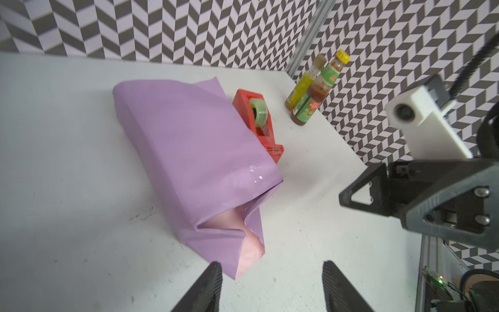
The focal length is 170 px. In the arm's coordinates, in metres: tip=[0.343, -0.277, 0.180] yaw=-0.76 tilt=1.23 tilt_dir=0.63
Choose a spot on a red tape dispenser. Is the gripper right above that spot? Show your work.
Red tape dispenser: at (248, 102)
Going straight down, the gripper lands at: (202, 302)
Offset right in the image ≈ 0.010 m
Offset up in the image ≈ 0.290 m
Image right, in the arm's axes = (cos(yaw), sin(yaw)) = (cos(-0.76), sin(-0.76)) = (0.725, -0.689)
Image up, in the arm's axes = (-sin(yaw), cos(yaw)) = (0.689, 0.725)
Move = offset right × image right + offset up × image up = 0.010 × (0.725, -0.689) + 0.290 × (0.689, 0.725) = (0.207, 0.203) m
Target = tip + move = (0.343, -0.277) + (0.207, 0.203) = (0.550, -0.074) m
Length of the move = √(0.207² + 0.203²) = 0.290 m
Lined up (within 0.02 m)? 0.290 ≥ 0.02, so no
